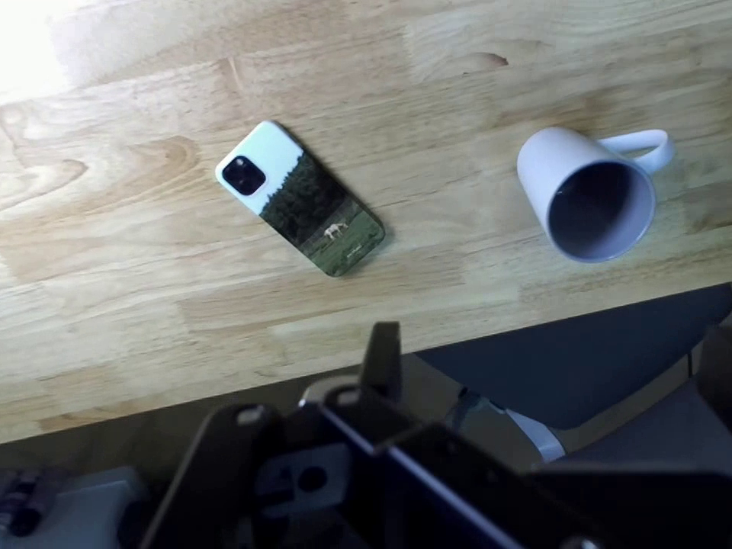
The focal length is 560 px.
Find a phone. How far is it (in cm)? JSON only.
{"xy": [271, 174], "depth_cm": 49.0}
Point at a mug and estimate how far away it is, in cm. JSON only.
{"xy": [586, 184], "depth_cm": 52.0}
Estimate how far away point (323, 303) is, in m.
0.568
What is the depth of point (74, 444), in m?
1.465
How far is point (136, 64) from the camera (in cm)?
44.7
